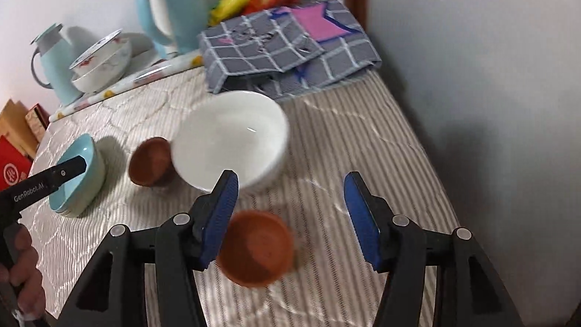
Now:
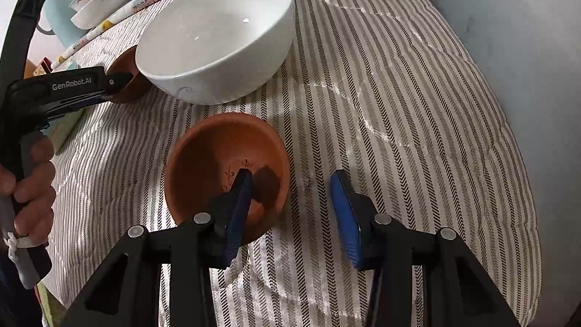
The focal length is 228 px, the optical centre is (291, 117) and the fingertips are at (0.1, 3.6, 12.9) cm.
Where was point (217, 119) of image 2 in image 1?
[240, 214]
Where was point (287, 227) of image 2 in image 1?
[293, 274]
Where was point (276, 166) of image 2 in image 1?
[283, 241]
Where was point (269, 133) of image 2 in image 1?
[276, 220]
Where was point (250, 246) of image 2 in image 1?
[270, 285]
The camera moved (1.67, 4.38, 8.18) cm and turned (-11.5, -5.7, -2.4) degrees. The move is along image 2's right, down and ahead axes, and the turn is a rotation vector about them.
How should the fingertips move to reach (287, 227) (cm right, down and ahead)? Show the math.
Same point in image 1: (293, 274)
Lens distortion: too large to triangulate
Depth ≈ 11.6 cm
Right of the camera ≈ -0.2 cm
Down from the camera ≈ 6.1 cm
From the fingertips = (right, down, depth) - fingertips = (-0.2, 6.1, 11.6) - (0.1, 3.6, 12.9) = (-0.3, 2.5, -1.3) cm
Between the fingers? no
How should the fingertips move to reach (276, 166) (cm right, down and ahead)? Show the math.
Same point in image 1: (283, 241)
Lens distortion: too large to triangulate
Depth ≈ 11.0 cm
Right of the camera = (x - centre x) * depth / focal length = (276 - 291) * 11.0 / 228 = -0.7 cm
Down from the camera = (y - centre y) * depth / focal length = (166 - 117) * 11.0 / 228 = 2.4 cm
From the fingertips = (right, down, depth) - fingertips = (-0.7, 2.4, 11.0) - (0.1, 3.6, 12.9) = (-0.8, -1.2, -1.9) cm
Between the fingers? maybe
